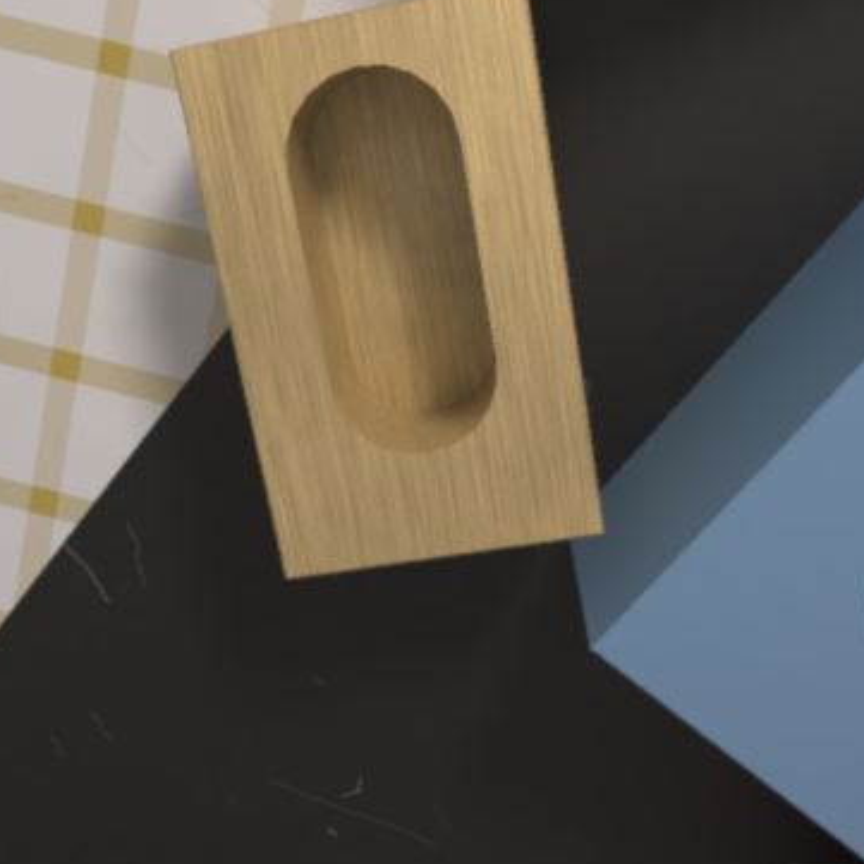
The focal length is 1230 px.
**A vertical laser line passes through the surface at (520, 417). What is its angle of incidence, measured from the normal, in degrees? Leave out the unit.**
0

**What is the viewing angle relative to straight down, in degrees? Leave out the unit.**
15

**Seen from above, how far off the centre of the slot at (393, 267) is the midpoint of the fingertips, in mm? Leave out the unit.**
68

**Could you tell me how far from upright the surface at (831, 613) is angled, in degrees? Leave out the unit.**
90

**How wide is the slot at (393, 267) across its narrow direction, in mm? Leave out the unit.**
27

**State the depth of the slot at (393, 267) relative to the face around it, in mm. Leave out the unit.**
29

